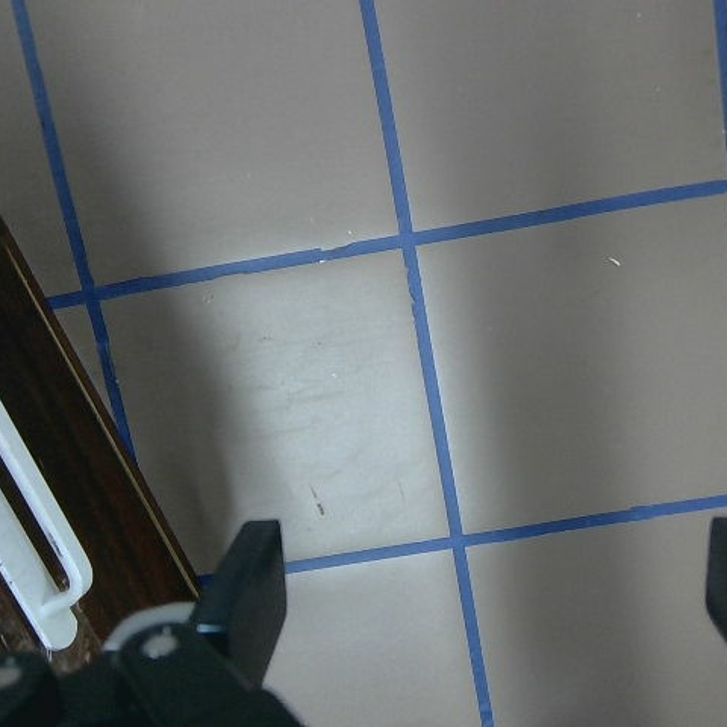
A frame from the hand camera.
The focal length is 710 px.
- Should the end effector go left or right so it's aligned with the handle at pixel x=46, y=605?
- Left.
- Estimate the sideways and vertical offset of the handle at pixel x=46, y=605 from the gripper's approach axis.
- Left by 0.232 metres, down by 0.138 metres.
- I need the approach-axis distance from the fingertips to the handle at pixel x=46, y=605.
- Approximately 0.195 metres.
